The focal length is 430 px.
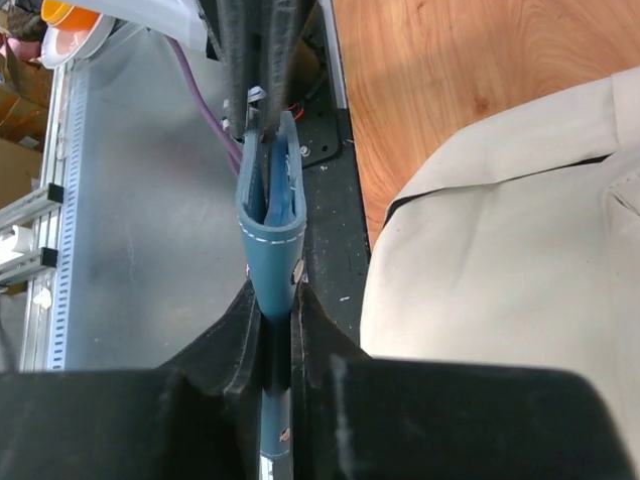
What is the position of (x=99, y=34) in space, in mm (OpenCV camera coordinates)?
(-375, -349, 692)

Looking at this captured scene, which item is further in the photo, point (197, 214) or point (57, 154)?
point (57, 154)

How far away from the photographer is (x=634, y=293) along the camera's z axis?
0.222 meters

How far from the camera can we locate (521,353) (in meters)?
0.273

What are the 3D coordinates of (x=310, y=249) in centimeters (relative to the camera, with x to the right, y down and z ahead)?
(-1.0, 0.9, 42.0)

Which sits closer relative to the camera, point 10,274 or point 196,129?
point 196,129

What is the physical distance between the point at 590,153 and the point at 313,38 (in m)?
0.303

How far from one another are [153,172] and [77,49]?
1.009ft

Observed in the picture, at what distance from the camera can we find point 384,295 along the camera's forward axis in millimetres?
328

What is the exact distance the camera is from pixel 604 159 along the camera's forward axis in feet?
0.929

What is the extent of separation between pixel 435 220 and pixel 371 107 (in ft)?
0.516

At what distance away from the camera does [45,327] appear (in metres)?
0.614

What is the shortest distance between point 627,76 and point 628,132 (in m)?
0.040

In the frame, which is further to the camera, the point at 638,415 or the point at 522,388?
the point at 638,415

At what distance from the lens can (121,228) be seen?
576 millimetres

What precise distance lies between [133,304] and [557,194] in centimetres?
46.9

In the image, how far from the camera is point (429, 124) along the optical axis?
0.392m

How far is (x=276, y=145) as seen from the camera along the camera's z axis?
0.120 metres

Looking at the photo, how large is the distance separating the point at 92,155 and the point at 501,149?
60.4 cm

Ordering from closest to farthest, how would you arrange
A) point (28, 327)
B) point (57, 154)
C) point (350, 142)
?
point (350, 142)
point (28, 327)
point (57, 154)

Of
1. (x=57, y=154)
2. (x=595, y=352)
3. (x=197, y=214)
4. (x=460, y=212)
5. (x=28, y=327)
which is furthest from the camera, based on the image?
(x=57, y=154)

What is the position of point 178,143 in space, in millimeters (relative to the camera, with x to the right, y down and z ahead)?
(-187, -128, 555)

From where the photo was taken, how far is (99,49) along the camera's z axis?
72.6 centimetres
